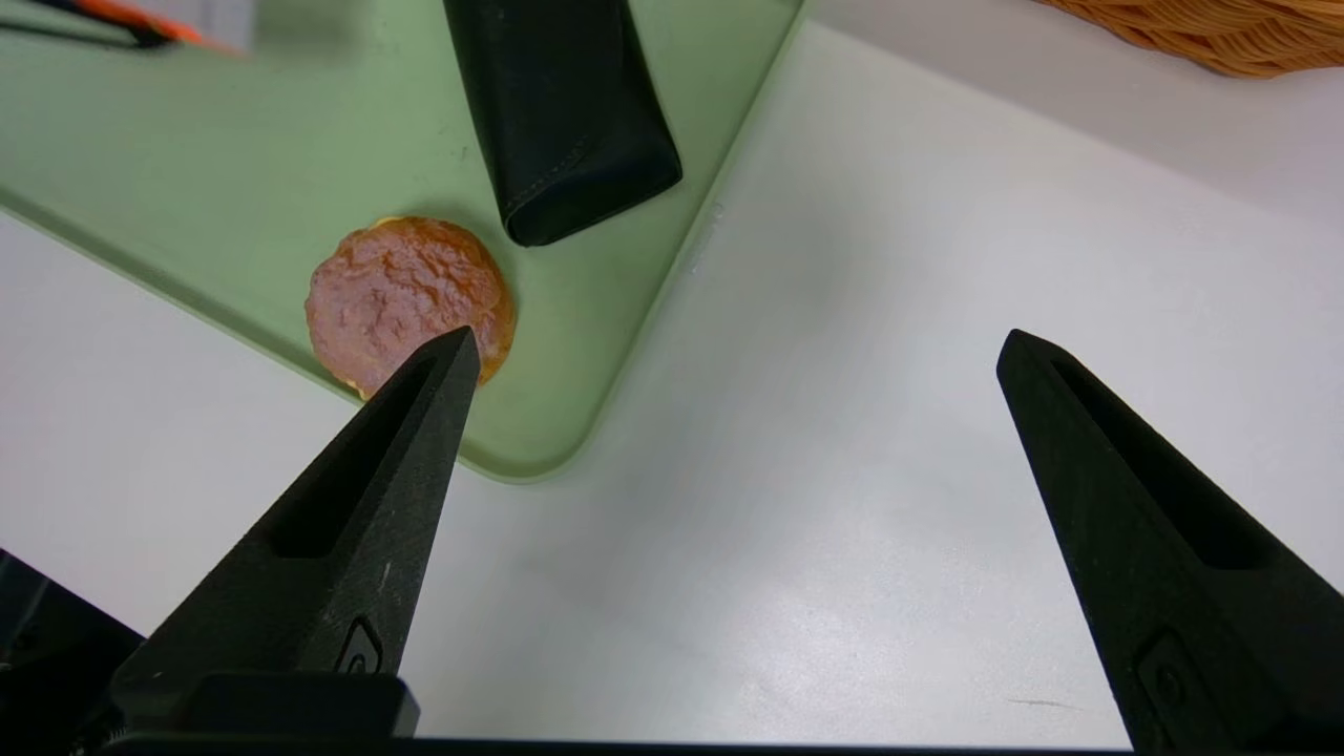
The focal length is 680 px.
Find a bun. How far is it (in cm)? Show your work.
Position in the image: (398, 293)
Endpoints: (306, 318), (511, 291)
Apparent size = sqrt((511 - 306)^2 + (318 - 291)^2) = 207 px
Actual size ≈ 7.3 cm
Depth = focal length * actual size / apparent size = 680 * 7.3 / 207 = 24.0 cm
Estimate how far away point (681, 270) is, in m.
0.280
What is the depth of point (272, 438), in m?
0.298
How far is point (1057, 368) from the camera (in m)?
0.099
